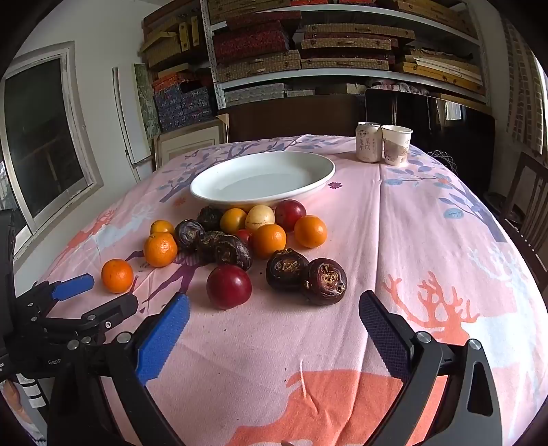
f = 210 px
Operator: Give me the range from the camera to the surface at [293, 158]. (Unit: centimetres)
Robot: 43.8 cm
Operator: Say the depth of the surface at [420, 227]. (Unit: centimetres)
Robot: 22.6 cm
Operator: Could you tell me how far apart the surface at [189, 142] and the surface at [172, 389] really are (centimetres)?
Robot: 149.6 cm
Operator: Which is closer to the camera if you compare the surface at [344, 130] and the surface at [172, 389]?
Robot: the surface at [172, 389]
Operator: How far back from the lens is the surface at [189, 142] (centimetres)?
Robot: 129.3 cm
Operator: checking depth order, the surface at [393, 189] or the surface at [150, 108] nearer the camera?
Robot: the surface at [393, 189]
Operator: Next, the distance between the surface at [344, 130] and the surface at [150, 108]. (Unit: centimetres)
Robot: 147.5 cm
